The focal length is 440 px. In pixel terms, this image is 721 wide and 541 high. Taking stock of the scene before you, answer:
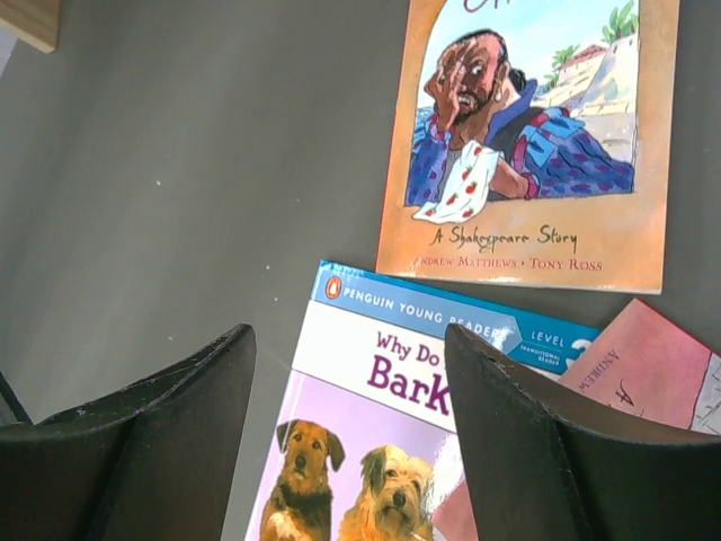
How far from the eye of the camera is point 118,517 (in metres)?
0.065

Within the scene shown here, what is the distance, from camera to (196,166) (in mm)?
318

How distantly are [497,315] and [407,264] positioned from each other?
0.052m

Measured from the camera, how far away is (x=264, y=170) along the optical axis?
287 millimetres

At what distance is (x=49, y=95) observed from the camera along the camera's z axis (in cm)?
42.9

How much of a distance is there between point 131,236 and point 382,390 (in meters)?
0.238

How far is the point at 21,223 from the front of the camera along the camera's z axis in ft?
1.367

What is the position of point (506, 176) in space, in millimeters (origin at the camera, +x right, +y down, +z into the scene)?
(68, -46, 205)

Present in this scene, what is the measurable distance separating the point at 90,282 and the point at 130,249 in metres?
0.051

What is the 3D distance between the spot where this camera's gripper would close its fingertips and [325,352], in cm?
9.9

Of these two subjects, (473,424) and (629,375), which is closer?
(473,424)

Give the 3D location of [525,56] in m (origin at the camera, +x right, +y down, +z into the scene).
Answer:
(0.079, -0.103, 0.208)

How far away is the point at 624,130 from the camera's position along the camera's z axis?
18.0 centimetres

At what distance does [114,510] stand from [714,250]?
21.5cm

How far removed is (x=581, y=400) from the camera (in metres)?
0.086

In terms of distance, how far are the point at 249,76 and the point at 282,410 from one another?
22.6cm

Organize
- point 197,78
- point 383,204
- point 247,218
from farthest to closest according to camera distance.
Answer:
point 197,78, point 247,218, point 383,204

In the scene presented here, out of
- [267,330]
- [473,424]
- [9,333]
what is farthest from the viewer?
[9,333]

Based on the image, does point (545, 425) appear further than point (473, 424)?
No

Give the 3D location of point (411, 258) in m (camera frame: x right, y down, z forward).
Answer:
(0.026, -0.008, 0.227)

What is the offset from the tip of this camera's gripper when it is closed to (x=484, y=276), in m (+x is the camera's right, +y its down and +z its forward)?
(0.061, -0.019, 0.055)

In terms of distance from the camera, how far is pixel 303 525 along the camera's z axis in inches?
9.21

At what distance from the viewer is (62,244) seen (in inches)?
14.99

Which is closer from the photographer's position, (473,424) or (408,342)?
(473,424)

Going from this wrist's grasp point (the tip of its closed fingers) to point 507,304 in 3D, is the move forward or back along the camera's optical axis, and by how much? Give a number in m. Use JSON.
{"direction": "forward", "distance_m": 0.058}

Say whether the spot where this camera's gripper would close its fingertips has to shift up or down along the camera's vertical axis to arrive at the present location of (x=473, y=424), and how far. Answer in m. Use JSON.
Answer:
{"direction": "down", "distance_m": 0.018}

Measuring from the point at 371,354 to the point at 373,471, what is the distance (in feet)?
0.191
